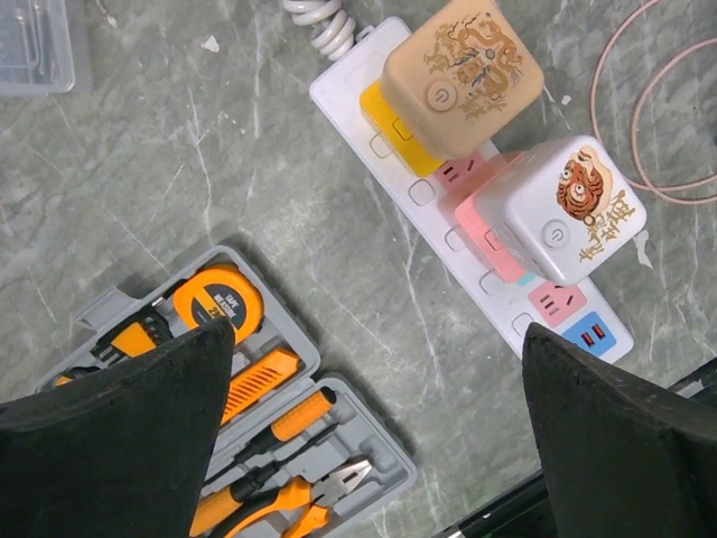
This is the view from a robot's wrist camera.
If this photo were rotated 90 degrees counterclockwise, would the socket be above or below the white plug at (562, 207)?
below
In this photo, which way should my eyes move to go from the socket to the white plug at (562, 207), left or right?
right
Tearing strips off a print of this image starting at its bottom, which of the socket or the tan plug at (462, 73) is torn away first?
the socket
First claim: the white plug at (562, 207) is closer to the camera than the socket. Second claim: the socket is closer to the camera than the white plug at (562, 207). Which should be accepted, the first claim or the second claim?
the first claim
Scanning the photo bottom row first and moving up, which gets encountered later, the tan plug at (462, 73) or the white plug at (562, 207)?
the tan plug
